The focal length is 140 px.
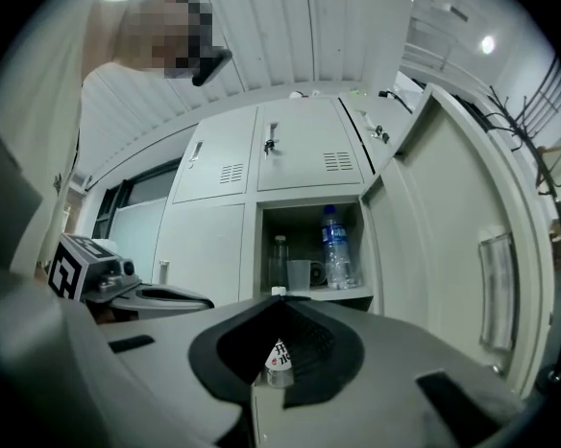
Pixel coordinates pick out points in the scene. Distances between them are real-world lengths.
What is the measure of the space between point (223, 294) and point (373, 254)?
31.9 centimetres

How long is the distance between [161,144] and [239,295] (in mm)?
2130

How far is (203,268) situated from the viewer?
0.304 m

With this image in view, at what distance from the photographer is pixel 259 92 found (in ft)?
3.789

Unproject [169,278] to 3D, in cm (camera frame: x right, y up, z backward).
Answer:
(-28.3, -14.0, -30.5)

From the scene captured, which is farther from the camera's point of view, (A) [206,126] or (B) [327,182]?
(A) [206,126]

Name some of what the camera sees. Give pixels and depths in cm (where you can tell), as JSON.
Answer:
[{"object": "locker", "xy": [310, 248], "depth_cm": 56.7}, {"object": "blue-capped water bottle", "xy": [335, 248]}, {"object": "clear cup", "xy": [299, 273]}]

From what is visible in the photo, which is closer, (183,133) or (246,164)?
(246,164)

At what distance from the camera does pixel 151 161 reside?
1.599 m

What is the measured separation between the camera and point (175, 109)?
1210mm

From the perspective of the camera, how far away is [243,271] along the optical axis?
0.956ft

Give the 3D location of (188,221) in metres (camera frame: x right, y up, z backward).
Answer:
(-0.248, 0.008, -0.354)

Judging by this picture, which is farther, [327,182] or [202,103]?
[202,103]

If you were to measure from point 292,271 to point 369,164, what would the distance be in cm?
33.4

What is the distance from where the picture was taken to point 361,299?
1.114 feet

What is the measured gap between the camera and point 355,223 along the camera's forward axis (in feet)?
1.289

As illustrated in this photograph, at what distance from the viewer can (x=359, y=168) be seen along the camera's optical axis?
322 millimetres

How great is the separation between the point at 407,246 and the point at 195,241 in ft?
1.381
